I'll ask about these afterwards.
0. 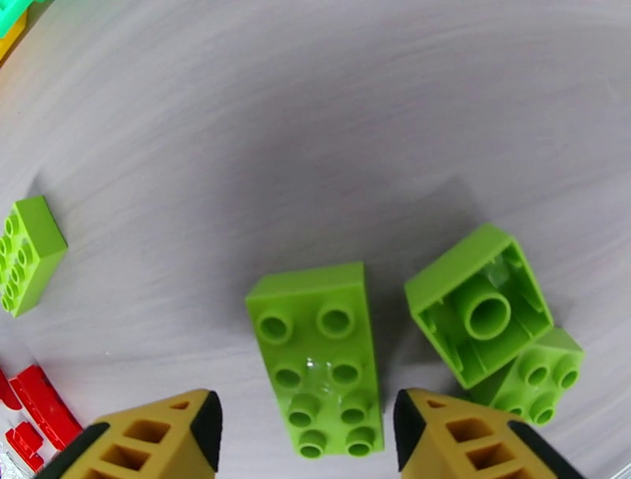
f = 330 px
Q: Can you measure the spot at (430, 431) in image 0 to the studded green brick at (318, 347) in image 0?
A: Around 1.4 inches
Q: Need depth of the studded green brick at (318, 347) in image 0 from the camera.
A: Around 3.3 inches
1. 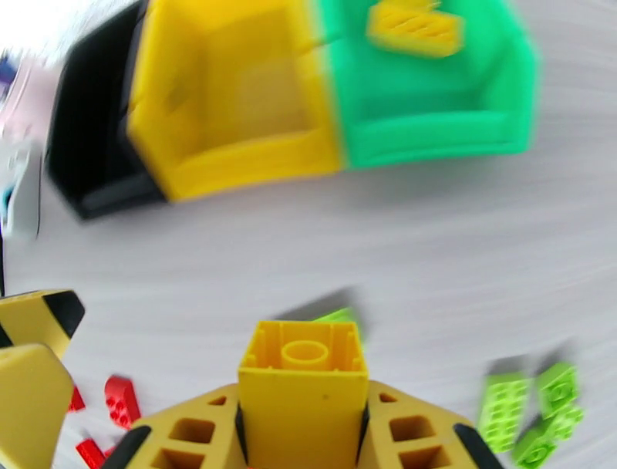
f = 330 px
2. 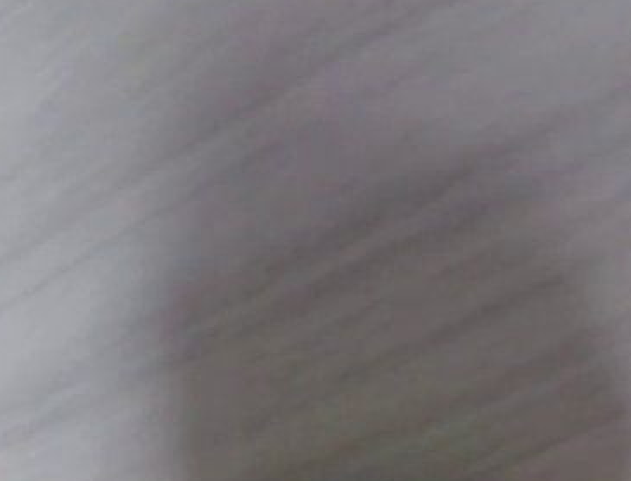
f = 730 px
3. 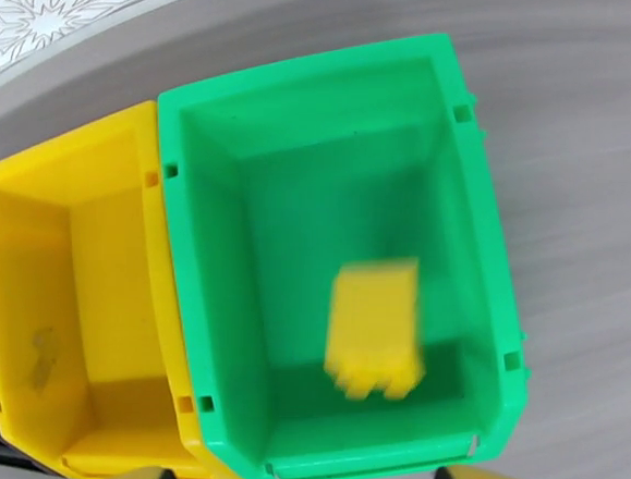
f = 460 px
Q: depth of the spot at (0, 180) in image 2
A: Around 3.3 inches
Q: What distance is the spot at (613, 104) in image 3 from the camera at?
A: Around 8.6 inches
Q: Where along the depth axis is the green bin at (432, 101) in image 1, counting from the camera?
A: Around 7.9 inches
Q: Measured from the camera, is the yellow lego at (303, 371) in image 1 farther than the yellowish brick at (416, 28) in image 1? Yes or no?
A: No
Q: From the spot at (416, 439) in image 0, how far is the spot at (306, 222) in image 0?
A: Around 2.7 inches
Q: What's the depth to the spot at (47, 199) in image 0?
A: Around 4.4 inches
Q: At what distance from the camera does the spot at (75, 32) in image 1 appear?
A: Around 12.5 inches
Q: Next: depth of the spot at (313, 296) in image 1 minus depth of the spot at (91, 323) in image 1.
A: Around -2.2 inches
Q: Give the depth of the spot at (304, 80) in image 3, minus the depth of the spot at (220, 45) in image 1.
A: -2.9 inches
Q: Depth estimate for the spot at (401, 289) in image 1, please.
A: Around 8.1 inches
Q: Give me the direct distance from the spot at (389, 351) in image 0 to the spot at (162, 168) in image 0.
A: Around 3.8 inches
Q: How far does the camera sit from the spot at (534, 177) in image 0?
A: Around 3.2 inches
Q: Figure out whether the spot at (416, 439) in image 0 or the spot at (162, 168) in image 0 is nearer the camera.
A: The spot at (416, 439) in image 0
